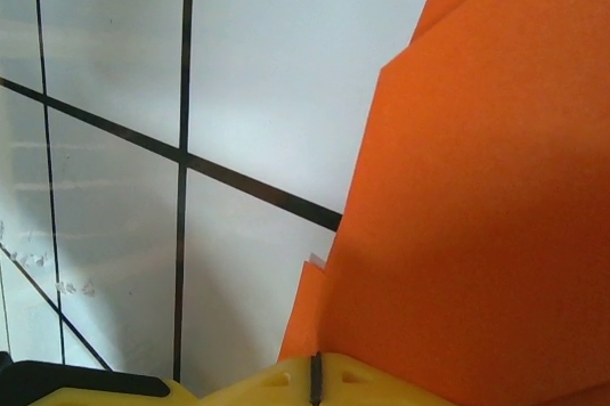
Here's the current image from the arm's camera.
1. Break down the path from the hand to the sheet at pixel (513,188) into its three gripper-frame parts. I need it in inches. Format: JSON Use signs: + is right and up and forward.
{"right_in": 1.0, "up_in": 1.9, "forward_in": -0.5}
